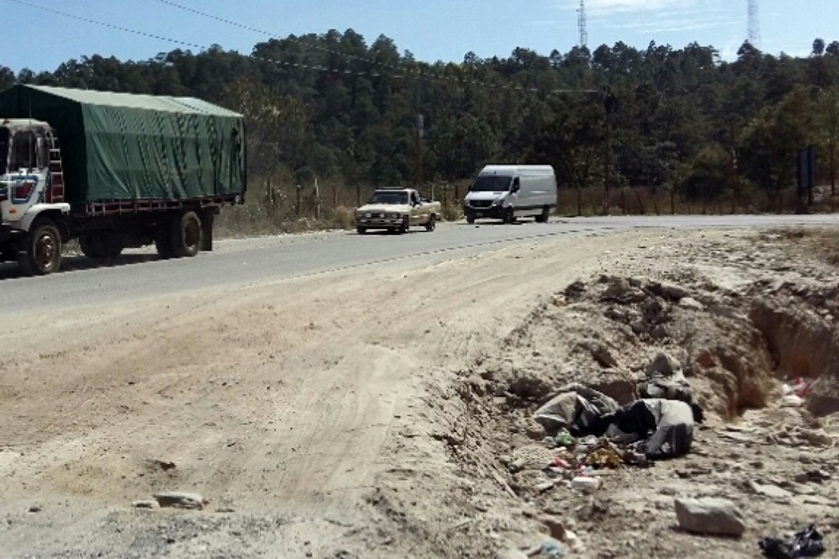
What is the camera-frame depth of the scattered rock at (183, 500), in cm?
655.5
